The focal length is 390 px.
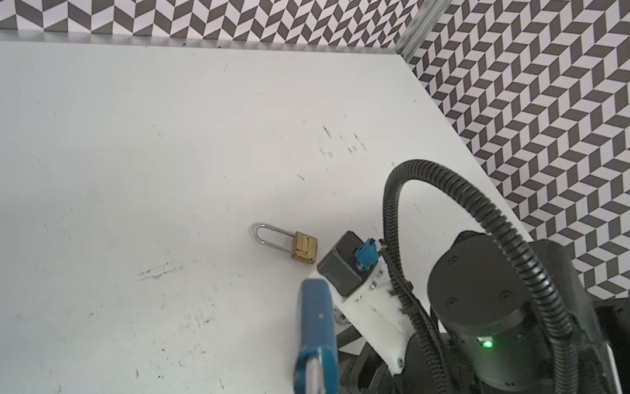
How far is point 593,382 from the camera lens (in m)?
0.185

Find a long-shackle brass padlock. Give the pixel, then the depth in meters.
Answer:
(293, 243), 0.430 meters

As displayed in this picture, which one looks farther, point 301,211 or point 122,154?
point 301,211

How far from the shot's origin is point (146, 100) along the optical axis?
1.463 ft

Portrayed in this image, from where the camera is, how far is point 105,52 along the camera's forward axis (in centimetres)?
45.3

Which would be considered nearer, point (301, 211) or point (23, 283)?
point (23, 283)

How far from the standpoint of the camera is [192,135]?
1.499 feet

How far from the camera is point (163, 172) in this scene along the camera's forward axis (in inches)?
16.29

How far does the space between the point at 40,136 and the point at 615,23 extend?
30.08 inches

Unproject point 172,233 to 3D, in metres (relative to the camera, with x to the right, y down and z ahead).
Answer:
(-0.139, 0.036, 0.381)

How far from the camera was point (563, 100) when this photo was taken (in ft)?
2.172

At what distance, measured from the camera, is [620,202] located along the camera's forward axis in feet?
2.075

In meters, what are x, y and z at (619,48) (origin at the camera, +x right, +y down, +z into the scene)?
(0.452, -0.209, 0.596)

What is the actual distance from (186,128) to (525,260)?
38.9 centimetres

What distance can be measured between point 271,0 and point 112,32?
0.227 meters

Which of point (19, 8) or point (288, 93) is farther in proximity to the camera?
point (288, 93)

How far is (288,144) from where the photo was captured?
52.5cm

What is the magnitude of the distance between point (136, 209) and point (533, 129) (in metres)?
0.662
